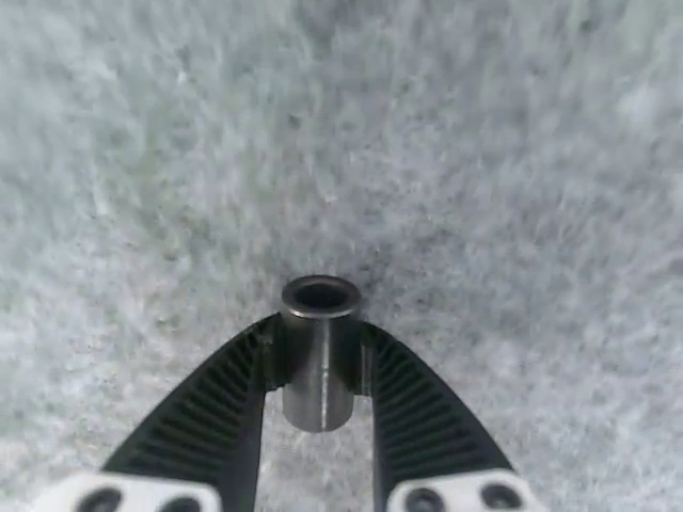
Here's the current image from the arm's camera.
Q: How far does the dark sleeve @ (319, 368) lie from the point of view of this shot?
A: ~0.110m
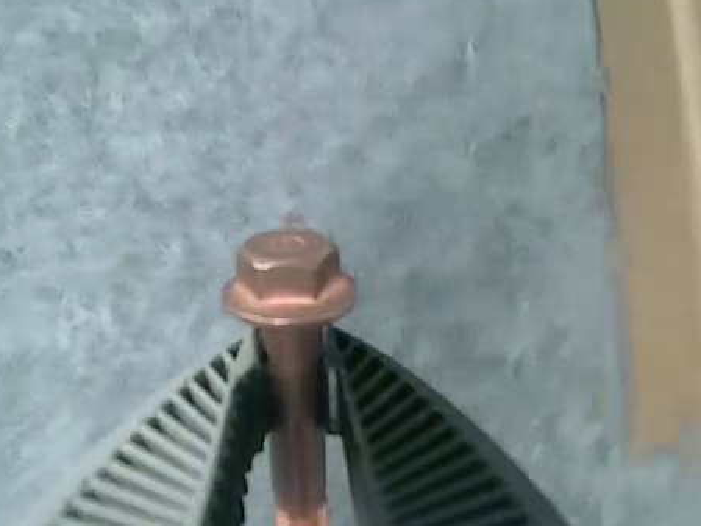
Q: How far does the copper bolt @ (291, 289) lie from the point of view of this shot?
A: ~0.099m
